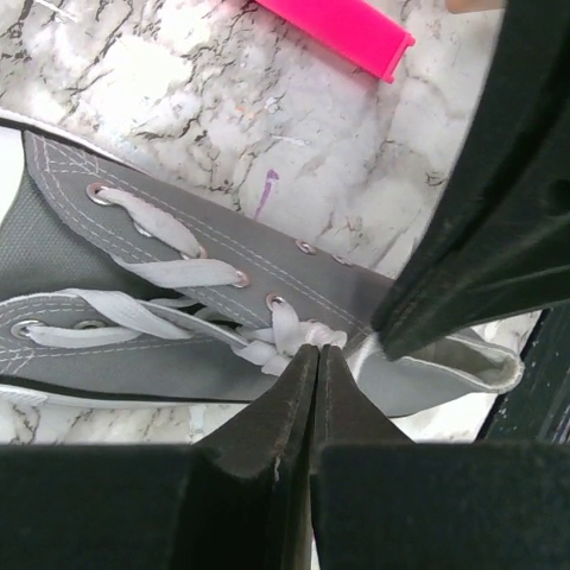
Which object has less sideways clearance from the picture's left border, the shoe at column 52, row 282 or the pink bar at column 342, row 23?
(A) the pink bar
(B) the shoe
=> B
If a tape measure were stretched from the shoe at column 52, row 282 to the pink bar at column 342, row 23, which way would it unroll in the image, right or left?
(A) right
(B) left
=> A
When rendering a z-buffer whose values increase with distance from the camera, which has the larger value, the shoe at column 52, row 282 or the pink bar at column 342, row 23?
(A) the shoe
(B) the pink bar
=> B
